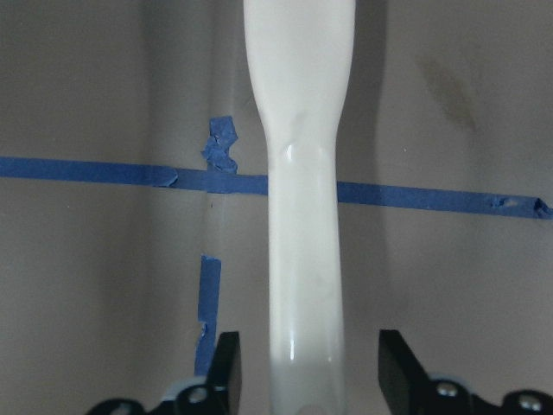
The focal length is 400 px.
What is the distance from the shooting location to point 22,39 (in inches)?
7.46

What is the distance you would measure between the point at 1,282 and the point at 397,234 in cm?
20.0

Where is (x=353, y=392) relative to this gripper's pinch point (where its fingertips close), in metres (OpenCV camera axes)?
(0.026, 0.036, 0.042)

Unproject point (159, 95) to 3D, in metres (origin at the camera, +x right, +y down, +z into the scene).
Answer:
(-0.056, -0.053, 0.190)

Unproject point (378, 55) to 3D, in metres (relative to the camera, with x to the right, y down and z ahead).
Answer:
(0.046, -0.070, 0.185)

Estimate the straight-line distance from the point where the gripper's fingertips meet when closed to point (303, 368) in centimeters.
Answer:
2.3

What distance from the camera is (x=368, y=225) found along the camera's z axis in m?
0.19

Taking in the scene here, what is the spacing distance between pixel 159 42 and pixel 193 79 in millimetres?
23

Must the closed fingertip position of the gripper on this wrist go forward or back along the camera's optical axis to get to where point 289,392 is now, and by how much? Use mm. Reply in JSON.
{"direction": "back", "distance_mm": 22}

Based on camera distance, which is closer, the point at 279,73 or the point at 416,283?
the point at 279,73

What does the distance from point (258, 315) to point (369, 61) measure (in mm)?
132

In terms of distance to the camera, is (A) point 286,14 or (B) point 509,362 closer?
(A) point 286,14

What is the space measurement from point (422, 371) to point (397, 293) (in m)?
0.08

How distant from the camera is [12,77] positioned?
0.19 m

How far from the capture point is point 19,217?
0.654 feet

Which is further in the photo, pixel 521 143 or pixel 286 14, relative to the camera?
pixel 521 143

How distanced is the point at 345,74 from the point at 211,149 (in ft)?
0.25

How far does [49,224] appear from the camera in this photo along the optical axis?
19.9 centimetres

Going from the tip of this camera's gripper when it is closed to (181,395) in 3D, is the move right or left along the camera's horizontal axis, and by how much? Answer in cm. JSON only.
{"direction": "left", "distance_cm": 3.8}

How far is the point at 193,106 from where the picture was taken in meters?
0.19

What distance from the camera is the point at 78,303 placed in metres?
0.20

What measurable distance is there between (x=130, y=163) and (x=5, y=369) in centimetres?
12.9

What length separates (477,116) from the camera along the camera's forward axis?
18.6cm

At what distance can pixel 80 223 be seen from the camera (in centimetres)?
19.8

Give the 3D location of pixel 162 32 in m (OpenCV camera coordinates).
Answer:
(-0.054, -0.081, 0.187)
